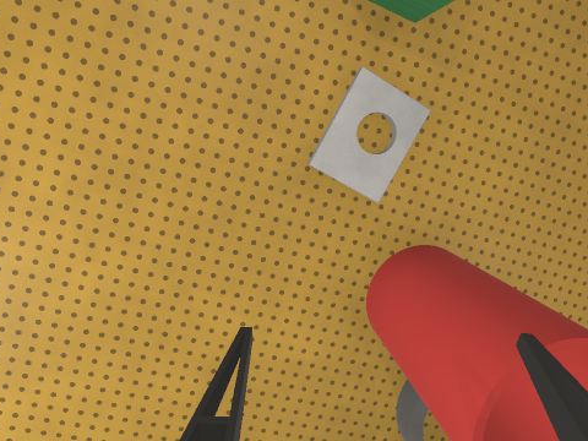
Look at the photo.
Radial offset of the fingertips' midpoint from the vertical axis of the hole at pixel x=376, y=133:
73 mm
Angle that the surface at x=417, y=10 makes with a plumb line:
0 degrees
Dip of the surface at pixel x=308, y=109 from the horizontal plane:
0 degrees
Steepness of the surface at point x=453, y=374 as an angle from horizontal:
90 degrees
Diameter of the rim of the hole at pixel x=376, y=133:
27 mm
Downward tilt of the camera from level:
76 degrees
